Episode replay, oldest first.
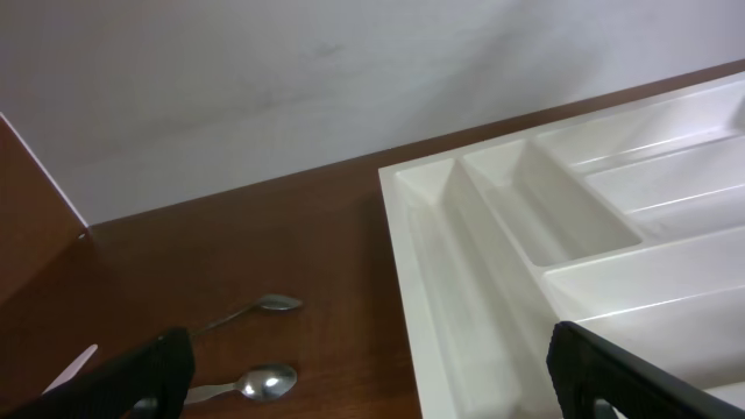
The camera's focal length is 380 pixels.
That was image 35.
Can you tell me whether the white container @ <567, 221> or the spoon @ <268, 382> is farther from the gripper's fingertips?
the white container
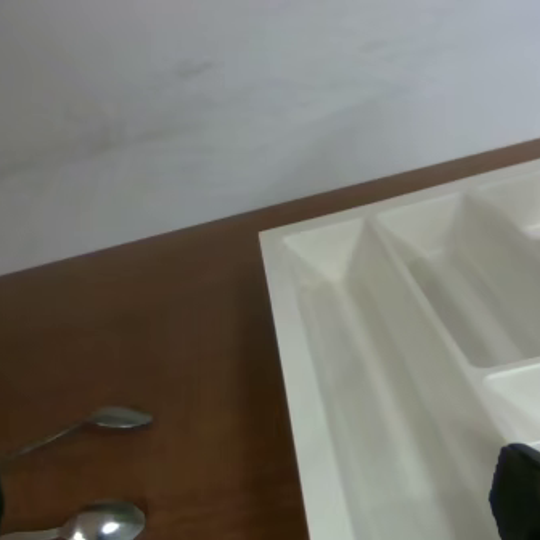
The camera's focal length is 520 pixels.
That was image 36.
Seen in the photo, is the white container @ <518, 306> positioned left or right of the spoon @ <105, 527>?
right
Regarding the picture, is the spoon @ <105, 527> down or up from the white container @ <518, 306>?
down
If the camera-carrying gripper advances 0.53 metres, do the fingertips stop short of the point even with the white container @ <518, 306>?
nope
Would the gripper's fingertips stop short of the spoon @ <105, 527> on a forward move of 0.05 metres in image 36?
yep
